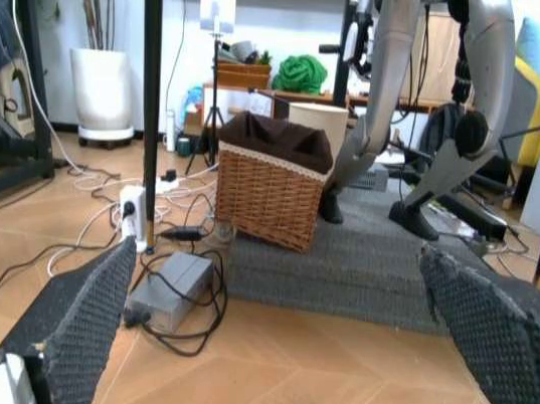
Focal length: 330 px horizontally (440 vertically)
wondering how long the wicker basket located at (267, 195) is
approximately 28.5 centimeters

Along the viewing direction, how far away is the wicker basket located at (267, 195)?
approximately 92.2 centimeters

